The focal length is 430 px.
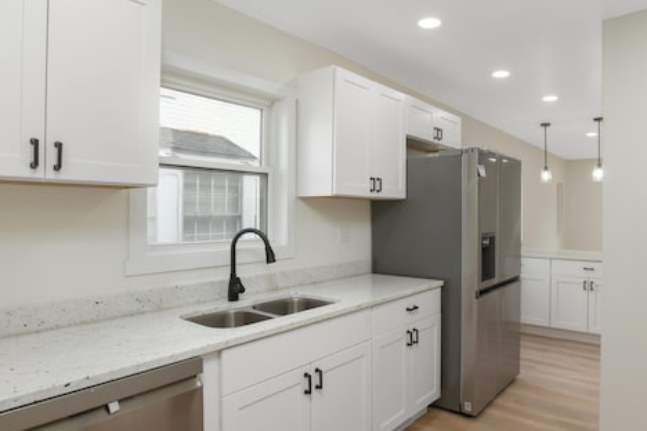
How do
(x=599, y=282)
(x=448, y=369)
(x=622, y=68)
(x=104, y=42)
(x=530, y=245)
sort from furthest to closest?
(x=530, y=245), (x=599, y=282), (x=448, y=369), (x=622, y=68), (x=104, y=42)

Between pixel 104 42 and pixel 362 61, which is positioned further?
pixel 362 61

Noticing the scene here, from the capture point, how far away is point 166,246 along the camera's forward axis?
7.63ft

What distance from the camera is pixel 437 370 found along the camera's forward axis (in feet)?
9.69

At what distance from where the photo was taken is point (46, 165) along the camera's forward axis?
157cm

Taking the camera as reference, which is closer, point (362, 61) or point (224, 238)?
point (224, 238)

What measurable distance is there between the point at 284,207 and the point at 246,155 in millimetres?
401

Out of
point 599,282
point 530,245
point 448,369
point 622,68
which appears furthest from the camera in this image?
point 530,245

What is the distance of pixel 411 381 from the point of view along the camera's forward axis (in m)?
2.69

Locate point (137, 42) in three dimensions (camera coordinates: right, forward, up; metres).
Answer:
(-0.73, 1.79, 0.69)

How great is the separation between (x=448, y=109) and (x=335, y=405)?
11.5 ft

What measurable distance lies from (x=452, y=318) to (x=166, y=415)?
80.6 inches

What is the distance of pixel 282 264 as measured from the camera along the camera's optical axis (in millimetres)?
2765

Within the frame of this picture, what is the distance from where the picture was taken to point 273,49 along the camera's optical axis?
2.74 metres

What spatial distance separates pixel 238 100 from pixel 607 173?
218 centimetres

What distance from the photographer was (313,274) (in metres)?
2.94

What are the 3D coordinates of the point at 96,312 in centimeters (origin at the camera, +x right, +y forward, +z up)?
(-97, 196, -42)

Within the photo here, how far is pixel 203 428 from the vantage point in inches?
63.0

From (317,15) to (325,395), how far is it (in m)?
2.11

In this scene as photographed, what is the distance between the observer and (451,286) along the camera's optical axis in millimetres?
2943

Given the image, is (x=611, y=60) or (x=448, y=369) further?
(x=448, y=369)

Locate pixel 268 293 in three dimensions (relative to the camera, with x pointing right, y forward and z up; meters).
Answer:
(-0.31, 2.59, -0.46)

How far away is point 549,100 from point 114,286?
165 inches
